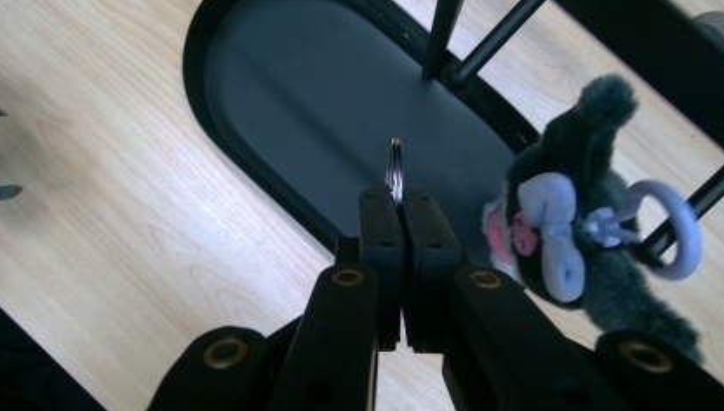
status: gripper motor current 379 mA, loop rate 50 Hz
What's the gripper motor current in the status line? 379 mA
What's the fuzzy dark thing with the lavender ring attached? a plush toy
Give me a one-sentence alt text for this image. A black gripper points down over a dark rounded tray on a light wood surface, with a soft toy beside it.
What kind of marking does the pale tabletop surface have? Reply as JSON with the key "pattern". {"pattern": "wood grain"}
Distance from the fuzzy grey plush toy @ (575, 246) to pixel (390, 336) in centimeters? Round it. 9 cm
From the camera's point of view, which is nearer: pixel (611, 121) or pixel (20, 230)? pixel (611, 121)
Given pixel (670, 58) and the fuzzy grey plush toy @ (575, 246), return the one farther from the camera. the fuzzy grey plush toy @ (575, 246)
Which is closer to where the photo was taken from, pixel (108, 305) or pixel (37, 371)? pixel (108, 305)
